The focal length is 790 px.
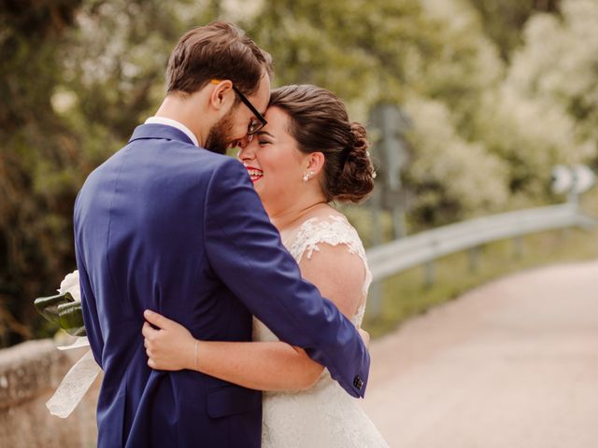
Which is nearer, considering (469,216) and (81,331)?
(81,331)

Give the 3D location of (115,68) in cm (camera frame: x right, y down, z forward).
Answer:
(-242, -205, 1042)

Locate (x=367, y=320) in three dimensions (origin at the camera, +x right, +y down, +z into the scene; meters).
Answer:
(0.83, 1.17, 9.55)

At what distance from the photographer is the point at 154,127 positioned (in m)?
2.28

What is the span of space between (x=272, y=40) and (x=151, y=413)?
8846 mm

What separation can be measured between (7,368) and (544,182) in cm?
1863

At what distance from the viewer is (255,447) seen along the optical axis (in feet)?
7.59

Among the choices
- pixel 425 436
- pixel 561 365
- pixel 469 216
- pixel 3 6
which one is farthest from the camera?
pixel 469 216

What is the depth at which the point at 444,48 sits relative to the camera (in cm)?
1459

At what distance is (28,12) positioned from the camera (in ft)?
30.1

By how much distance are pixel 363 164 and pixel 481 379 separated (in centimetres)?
462

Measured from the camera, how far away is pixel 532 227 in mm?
14922

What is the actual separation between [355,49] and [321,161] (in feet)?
34.4

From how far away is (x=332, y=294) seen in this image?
2.39m

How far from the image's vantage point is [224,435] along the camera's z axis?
220cm

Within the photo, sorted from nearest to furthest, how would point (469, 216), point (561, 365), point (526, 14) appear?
point (561, 365) < point (469, 216) < point (526, 14)

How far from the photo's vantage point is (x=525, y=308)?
1018 centimetres

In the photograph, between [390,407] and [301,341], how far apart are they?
4.40m

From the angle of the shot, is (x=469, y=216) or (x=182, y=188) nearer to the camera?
(x=182, y=188)

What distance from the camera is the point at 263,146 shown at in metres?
2.71

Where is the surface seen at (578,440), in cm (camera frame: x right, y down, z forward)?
(188, 145, 530)

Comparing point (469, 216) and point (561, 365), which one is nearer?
point (561, 365)

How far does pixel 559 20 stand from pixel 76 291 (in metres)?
33.2
